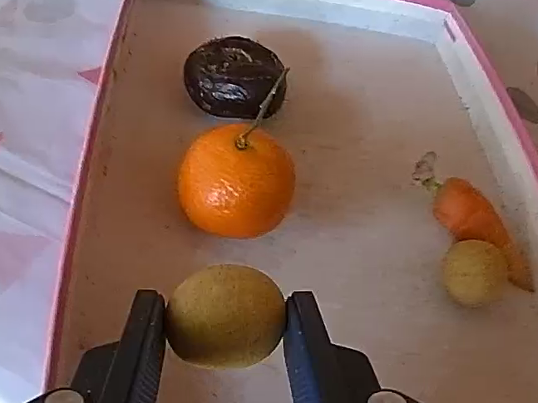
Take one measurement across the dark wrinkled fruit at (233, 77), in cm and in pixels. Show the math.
Real span: about 4.3 cm
Opposite edges: (182, 73), (285, 81)
Apparent span = sqrt((285 - 182)^2 + (81 - 73)^2) = 103 px
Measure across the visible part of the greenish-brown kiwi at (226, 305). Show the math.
Real span: about 2.4 cm
Opposite edges: (226, 264), (226, 368)
Apparent span = 368 - 264 = 104 px
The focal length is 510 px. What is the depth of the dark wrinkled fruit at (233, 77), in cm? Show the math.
Depth = focal length * real span / apparent span = 510 * 4.3 / 103 = 21.3 cm
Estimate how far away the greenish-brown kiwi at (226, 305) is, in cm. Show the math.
Depth = focal length * real span / apparent span = 510 * 2.4 / 104 = 11.8 cm
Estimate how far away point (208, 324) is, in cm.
10.9
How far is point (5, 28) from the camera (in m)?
0.25
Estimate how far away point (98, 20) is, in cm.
26.2
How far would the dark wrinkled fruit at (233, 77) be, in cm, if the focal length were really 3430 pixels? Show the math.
Depth = focal length * real span / apparent span = 3430 * 4.3 / 103 = 143.2 cm
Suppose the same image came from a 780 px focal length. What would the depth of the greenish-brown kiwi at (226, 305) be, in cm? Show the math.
Depth = focal length * real span / apparent span = 780 * 2.4 / 104 = 18.0 cm
